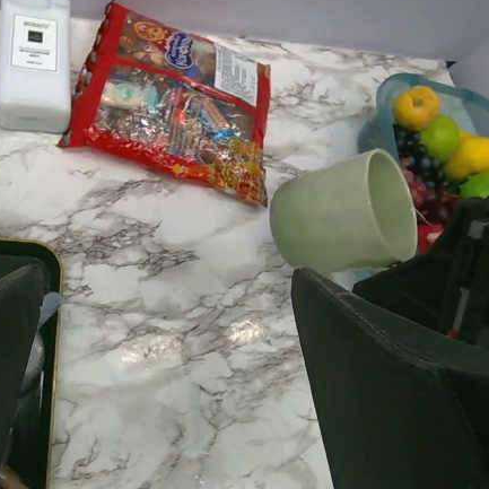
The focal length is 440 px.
On a centred gripper, which side is a bumper pad against the snack packet seen at (167, 99) least needed, right or left?
right
Which side should I shove the snack packet seen at (167, 99) from, left or right, so it slides out of the frame across the more distant side edge?
left
